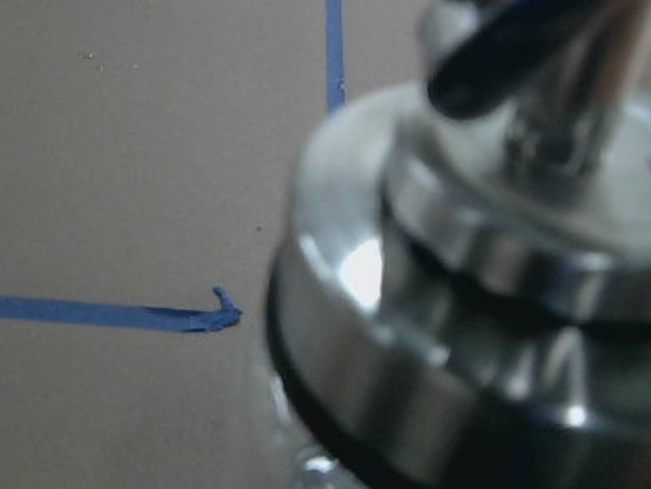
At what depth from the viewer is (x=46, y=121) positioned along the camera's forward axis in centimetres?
35.3

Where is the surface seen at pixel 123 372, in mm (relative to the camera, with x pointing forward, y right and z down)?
(256, -66, 42)

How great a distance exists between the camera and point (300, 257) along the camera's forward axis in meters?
0.151

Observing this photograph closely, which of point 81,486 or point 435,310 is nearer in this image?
point 435,310

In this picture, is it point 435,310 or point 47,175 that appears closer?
point 435,310

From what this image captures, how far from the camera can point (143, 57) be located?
405 mm

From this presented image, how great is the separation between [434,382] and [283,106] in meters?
0.272

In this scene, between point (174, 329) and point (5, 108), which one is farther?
point (5, 108)

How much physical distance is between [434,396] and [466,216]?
3.3 cm

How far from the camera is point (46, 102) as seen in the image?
1.190 ft

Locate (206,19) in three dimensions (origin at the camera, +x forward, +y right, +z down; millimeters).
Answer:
(447, -70, -132)

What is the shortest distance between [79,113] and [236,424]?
18.6cm

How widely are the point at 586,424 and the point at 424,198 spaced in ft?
0.161

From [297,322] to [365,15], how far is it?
365 millimetres

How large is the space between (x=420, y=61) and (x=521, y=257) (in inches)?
12.68

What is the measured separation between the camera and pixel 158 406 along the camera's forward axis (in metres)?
0.249

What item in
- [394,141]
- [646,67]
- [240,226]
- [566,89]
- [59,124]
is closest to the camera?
[566,89]

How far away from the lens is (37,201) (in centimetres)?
31.2

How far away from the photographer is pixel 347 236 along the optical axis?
0.498 feet

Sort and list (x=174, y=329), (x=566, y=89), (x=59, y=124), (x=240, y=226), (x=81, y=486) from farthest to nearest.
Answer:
(x=59, y=124) > (x=240, y=226) > (x=174, y=329) > (x=81, y=486) > (x=566, y=89)

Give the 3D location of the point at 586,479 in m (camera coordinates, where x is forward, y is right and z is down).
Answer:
(0.138, 0.045, 0.041)

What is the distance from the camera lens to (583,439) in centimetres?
13.5

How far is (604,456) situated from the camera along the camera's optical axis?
13.6cm
